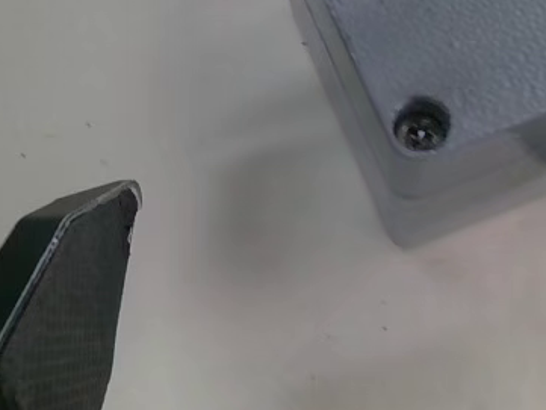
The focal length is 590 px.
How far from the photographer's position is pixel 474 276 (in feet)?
0.42

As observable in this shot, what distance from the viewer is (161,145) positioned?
152mm

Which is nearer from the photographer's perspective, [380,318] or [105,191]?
[105,191]

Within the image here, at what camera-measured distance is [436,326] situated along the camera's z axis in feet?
0.42

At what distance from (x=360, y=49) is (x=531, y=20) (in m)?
0.02

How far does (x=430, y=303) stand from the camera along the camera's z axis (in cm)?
12.9

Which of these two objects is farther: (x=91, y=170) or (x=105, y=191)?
(x=91, y=170)

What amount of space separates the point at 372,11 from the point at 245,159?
7.0 cm

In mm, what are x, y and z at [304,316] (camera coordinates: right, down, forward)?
(7, 25, 134)

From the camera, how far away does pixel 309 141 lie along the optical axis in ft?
0.48

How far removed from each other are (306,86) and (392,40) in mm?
70

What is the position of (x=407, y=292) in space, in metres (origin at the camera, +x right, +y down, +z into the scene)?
(0.030, 0.019, 0.131)

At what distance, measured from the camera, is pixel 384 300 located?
0.431ft

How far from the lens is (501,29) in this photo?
78 millimetres

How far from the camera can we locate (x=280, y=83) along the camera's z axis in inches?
5.95

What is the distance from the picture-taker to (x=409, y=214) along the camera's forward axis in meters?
0.11

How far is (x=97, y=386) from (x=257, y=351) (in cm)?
5.3

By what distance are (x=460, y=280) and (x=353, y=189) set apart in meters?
0.03

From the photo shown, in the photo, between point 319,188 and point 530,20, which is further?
point 319,188

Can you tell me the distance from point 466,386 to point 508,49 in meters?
0.07

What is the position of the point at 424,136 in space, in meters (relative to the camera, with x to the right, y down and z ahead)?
(0.020, -0.009, 0.077)
